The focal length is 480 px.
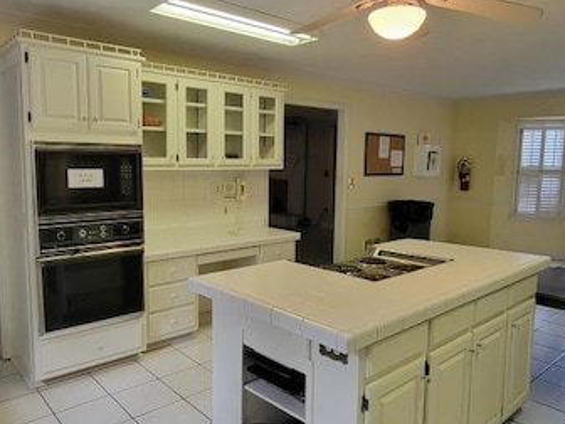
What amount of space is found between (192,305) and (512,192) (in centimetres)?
517

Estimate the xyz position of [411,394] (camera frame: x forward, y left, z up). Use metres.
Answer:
(1.80, -0.48, -0.68)

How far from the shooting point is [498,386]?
237 centimetres

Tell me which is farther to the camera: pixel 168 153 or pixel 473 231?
pixel 473 231

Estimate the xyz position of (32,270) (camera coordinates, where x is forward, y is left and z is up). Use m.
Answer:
(2.72, 1.45, -0.34)

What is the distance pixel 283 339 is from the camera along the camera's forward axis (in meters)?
1.80

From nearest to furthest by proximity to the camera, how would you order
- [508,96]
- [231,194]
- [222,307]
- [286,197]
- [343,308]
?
1. [343,308]
2. [222,307]
3. [231,194]
4. [508,96]
5. [286,197]

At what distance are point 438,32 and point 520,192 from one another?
4.20 meters

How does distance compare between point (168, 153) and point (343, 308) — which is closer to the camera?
point (343, 308)

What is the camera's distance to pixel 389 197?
6.19m

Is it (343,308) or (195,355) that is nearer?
(343,308)

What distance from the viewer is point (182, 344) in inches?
141

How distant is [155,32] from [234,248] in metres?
1.69

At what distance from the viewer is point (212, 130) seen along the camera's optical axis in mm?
3817

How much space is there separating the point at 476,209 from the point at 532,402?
14.9ft

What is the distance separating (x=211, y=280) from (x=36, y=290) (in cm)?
129

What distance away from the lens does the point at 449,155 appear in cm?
714

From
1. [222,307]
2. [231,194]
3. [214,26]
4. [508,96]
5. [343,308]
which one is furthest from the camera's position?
[508,96]

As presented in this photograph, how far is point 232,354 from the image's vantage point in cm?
204

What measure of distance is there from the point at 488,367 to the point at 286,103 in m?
3.23

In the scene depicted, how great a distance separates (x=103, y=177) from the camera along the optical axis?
293cm

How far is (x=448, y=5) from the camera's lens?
83.6 inches

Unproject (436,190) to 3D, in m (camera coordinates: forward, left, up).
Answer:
(6.98, -2.22, 0.31)
